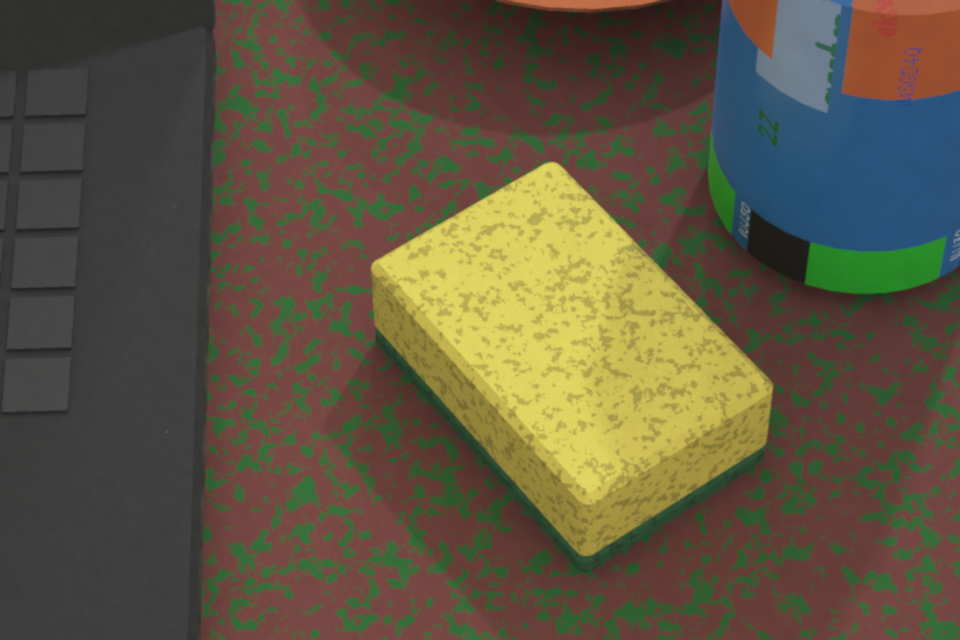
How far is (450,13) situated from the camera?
0.822 m

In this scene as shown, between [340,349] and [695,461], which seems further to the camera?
[340,349]

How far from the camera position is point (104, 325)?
2.437 ft

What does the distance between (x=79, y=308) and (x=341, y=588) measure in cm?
10.1

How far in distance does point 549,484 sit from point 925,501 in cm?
9.5

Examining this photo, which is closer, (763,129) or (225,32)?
(763,129)

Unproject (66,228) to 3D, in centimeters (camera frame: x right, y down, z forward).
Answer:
(-10.5, -2.3, 76.1)

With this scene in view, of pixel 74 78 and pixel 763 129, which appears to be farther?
pixel 74 78

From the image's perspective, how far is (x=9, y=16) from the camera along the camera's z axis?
80.2 centimetres

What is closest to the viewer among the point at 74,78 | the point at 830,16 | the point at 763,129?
the point at 830,16

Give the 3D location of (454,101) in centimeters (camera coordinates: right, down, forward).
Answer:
(-0.7, -5.9, 80.2)

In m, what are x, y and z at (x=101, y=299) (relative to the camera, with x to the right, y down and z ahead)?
(-0.095, -0.005, 0.748)

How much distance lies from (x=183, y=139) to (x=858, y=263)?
0.178 meters

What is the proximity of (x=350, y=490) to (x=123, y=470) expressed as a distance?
5.5 cm

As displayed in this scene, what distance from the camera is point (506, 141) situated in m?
0.794

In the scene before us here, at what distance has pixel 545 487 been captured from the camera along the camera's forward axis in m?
0.703

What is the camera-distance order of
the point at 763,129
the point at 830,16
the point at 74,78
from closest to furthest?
the point at 830,16 → the point at 763,129 → the point at 74,78

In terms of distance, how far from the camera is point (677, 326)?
0.716 m

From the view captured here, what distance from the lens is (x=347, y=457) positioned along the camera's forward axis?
73.3 cm

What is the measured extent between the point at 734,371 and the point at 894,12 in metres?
0.095

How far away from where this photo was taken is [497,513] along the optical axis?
0.723 metres

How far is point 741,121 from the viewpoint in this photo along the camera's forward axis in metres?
0.732

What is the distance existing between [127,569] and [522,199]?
0.134 meters
